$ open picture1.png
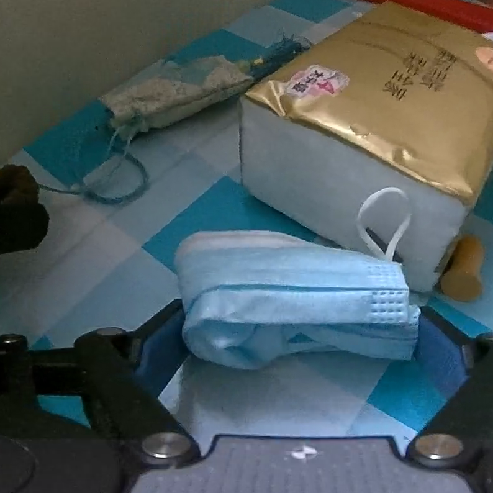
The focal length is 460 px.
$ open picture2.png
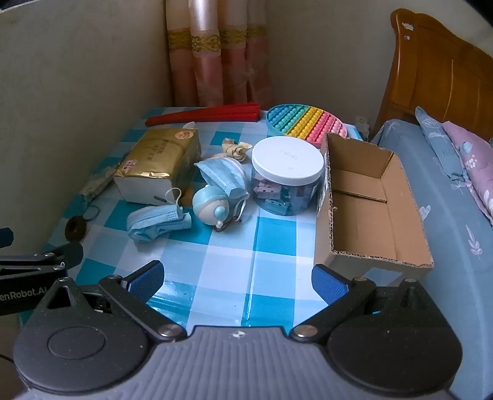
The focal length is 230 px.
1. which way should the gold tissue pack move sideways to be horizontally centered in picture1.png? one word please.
left
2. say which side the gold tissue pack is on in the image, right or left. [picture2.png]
left
